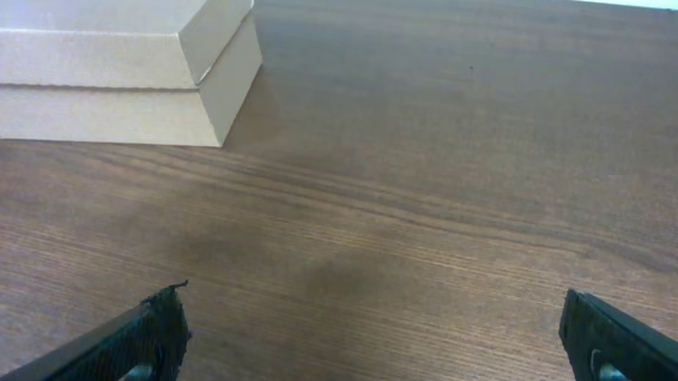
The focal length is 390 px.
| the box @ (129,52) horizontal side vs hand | left |
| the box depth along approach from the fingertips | 196 millimetres |
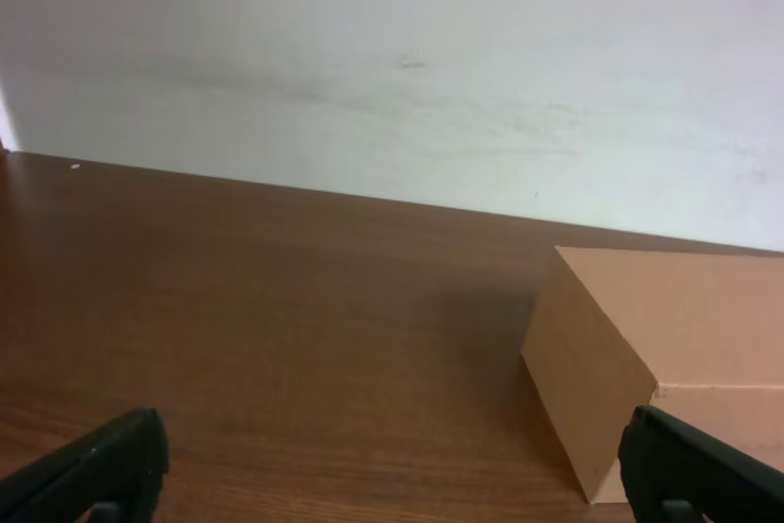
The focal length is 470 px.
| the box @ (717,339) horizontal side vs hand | right |
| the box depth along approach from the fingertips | 141 millimetres |
